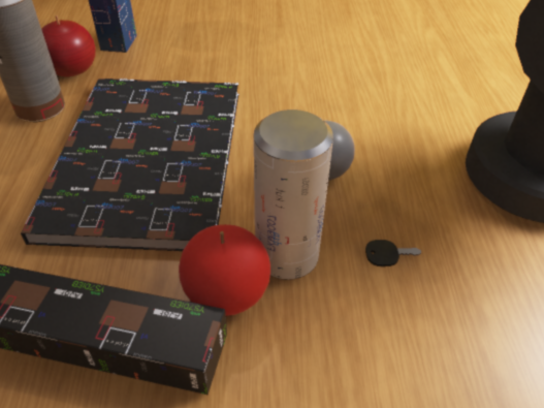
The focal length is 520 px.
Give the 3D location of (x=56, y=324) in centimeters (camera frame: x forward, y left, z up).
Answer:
(35.2, 14.6, -8.2)

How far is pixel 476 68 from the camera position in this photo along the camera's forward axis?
25.81 inches

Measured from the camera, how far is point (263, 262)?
0.375m

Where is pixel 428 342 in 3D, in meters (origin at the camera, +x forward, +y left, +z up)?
(0.386, -0.116, -0.102)

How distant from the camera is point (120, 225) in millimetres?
442

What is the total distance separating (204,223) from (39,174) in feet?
0.612

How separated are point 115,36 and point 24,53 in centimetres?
16.7

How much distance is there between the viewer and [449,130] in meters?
0.566

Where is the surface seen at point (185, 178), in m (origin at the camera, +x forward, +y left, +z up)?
(0.485, 0.081, 0.024)

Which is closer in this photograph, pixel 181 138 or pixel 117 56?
pixel 181 138

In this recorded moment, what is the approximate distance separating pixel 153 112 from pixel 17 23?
0.488ft

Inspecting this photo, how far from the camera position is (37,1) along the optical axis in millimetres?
771

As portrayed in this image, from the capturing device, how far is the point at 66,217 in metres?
0.448

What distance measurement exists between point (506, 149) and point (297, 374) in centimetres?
29.1

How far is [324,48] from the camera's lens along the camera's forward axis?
2.252 ft

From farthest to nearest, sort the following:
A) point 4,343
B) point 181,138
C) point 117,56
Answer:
point 117,56, point 181,138, point 4,343

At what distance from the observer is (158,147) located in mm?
516

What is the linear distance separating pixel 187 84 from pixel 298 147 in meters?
0.303

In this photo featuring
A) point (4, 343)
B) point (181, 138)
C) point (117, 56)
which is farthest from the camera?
point (117, 56)

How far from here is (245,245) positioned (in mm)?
370

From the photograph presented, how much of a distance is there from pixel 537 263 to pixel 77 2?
0.699 metres

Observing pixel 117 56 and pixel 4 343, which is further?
pixel 117 56
